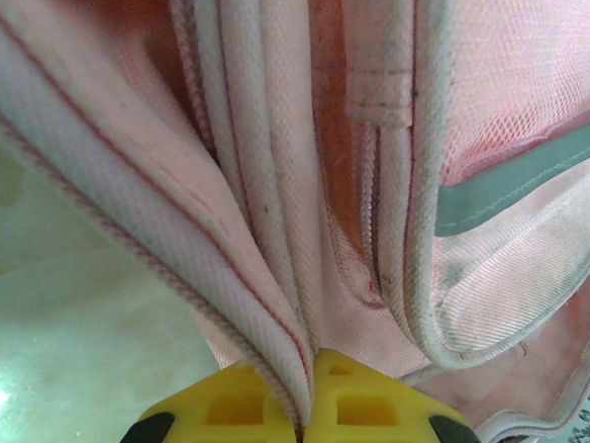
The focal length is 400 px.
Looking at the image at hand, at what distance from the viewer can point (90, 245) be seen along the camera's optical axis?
0.319ft

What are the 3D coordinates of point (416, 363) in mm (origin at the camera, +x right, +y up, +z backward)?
(38, -45, -124)

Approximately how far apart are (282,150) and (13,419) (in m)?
0.09

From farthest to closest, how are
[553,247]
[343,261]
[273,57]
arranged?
1. [553,247]
2. [343,261]
3. [273,57]

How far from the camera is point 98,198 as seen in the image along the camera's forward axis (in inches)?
1.98

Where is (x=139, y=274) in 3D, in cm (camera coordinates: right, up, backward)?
(-4.2, -1.4, -10.8)

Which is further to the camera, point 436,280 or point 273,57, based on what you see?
point 436,280

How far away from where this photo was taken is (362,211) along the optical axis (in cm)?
7.6

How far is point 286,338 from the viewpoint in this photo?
64 mm

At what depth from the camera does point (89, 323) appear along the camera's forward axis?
0.10m

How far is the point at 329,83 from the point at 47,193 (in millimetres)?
67

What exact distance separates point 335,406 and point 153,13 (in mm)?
76

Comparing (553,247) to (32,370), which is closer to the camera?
(32,370)

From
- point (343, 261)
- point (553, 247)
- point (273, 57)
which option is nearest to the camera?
point (273, 57)

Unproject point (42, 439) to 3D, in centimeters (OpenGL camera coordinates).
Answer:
(-6.5, -5.6, -10.1)

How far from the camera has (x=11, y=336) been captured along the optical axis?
0.297ft

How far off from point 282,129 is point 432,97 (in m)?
0.02

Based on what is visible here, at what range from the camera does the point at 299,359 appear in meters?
0.07

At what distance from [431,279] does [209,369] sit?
0.272 ft

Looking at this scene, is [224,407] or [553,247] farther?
[553,247]

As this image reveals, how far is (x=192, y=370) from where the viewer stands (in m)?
0.13

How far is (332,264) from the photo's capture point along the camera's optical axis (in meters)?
0.09
